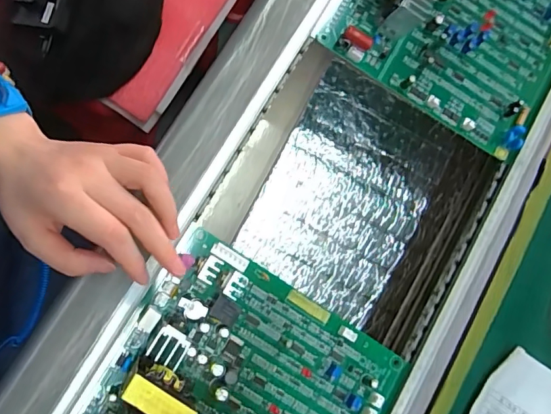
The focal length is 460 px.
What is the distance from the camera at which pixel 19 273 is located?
0.410m

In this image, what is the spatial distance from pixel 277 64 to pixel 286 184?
0.135 metres

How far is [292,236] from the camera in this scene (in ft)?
1.458

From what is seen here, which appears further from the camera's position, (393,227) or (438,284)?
(393,227)

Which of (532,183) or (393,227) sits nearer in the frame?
(532,183)

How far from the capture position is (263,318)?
1.090 feet

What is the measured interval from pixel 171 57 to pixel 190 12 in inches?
2.66

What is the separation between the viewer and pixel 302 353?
0.338 meters

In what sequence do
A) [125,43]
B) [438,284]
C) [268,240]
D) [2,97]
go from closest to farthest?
[2,97], [438,284], [268,240], [125,43]

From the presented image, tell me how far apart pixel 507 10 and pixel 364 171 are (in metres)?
0.175

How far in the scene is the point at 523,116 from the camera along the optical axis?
0.396 meters

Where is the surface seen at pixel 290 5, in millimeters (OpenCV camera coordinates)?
(9, -152, 348)

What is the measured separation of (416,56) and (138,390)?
0.319 meters

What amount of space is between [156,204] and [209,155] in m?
0.070

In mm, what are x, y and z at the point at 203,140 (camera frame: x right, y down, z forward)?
(-52, -47, 320)

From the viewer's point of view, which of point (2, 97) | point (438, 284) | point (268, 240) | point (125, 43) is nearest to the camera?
point (2, 97)

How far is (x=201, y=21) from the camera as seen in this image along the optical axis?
1.985ft

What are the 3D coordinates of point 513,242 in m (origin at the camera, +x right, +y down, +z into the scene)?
(0.171, 0.024, 0.374)

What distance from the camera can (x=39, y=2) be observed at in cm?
51.6

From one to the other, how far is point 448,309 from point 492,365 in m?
0.045

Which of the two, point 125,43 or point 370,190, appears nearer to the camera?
point 370,190

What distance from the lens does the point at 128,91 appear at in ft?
1.910

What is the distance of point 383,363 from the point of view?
13.91 inches
